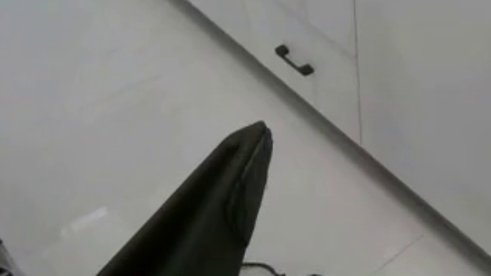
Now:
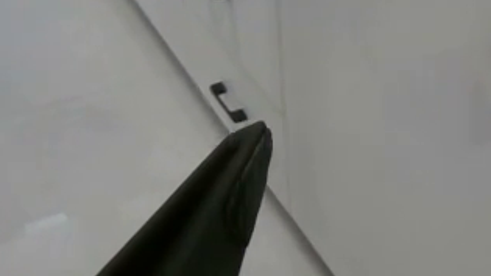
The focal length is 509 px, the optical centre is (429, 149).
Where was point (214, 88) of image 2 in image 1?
[278, 50]
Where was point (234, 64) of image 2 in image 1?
[301, 24]
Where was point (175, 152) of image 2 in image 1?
[241, 114]
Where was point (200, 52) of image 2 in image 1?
[257, 22]
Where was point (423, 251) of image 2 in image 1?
out of view
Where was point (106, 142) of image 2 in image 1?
[180, 114]
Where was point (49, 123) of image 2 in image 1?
[126, 105]
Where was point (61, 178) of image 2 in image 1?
[152, 148]
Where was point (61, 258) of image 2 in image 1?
hidden
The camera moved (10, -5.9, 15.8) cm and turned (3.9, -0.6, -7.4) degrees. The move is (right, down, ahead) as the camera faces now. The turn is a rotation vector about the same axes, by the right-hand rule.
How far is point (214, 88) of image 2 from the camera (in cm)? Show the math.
Same point in image 1: (278, 50)
Lens distortion: small
Without the rotation = (278, 50) rotated by (-3.9, 0.6, 7.4) degrees = (297, 68)
Disparity in x = 297 − 214 = 83 px
Pixels from centre = 297 − 429 = -132 px
Depth = (focal length × move right − pixels from centre × move ahead) / disparity = (509 × 10 − (-132) × 15.8) / 83 = (5090 − (-2085.6)) / 83 = 7175.6 / 83 = 86.5 cm
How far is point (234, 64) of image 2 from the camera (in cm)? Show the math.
Same point in image 1: (301, 24)
Lens distortion: small
Without the rotation = (301, 24) rotated by (-3.9, 0.6, 7.4) degrees = (323, 46)
Disparity in x = 323 − 234 = 89 px
Pixels from centre = 323 − 429 = -106 px
Depth = (focal length × move right − pixels from centre × move ahead) / disparity = (509 × 10 − (-106) × 15.8) / 89 = (5090 − (-1674.8)) / 89 = 6764.8 / 89 = 76.0 cm
